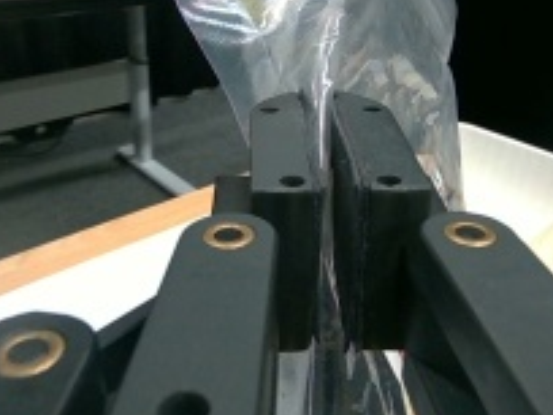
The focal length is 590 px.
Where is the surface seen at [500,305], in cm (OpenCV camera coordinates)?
(2.4, 1.0, 6.4)

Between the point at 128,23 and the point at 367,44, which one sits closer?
the point at 367,44

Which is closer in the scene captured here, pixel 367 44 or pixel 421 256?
pixel 421 256

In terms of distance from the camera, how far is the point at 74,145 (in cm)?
225.6

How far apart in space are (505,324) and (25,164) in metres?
2.25

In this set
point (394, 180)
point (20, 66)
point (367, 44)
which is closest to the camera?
point (394, 180)

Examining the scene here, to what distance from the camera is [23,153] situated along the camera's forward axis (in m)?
2.19

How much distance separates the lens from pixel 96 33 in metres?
2.17

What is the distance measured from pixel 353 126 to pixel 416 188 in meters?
0.02

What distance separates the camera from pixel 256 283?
6.8 centimetres

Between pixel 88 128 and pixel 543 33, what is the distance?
6.104ft

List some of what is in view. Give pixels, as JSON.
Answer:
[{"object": "film", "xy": [321, 9]}]

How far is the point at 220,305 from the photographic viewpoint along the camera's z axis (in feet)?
0.21

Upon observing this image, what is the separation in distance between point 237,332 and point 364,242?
0.103 ft

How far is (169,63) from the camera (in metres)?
2.57

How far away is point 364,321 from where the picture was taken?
0.299 ft

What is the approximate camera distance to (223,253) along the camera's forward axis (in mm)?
73

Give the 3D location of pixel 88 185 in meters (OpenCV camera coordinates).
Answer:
(-0.639, -0.076, 2.001)
